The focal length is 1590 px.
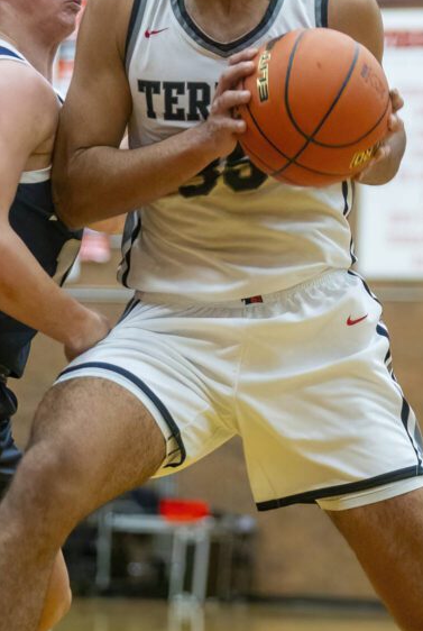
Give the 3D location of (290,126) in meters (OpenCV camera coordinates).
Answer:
(0.15, -0.37, 3.10)

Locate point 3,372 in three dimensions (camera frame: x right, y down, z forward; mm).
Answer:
(-456, 124, 3473)

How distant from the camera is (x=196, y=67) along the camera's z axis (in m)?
3.36

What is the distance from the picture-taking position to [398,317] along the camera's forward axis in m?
15.3

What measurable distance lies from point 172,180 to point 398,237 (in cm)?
1223

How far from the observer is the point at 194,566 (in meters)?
14.9

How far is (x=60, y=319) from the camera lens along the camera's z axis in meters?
3.19

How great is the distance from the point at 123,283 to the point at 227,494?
1215cm

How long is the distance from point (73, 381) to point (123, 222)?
28.8 inches

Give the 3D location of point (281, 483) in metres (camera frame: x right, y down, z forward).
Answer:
(0.15, 0.35, 3.35)

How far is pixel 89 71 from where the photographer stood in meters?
3.41

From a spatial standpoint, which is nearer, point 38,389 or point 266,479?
point 266,479

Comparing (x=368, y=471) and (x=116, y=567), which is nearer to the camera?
(x=368, y=471)

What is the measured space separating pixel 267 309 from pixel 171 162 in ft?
1.29

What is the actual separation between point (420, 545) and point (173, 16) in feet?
4.03

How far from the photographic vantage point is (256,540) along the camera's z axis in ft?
50.5

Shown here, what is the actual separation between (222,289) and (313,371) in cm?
26

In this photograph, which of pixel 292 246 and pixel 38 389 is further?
pixel 38 389

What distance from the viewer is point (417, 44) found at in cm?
1525

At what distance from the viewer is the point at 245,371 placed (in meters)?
3.29

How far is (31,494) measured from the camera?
291 cm
